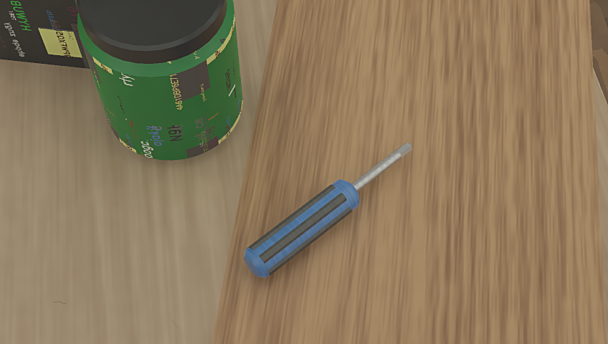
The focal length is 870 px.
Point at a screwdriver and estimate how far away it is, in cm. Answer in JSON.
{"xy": [312, 220], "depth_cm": 51.1}
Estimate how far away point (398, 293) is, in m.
0.511
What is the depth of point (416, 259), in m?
0.522
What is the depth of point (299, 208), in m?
0.517
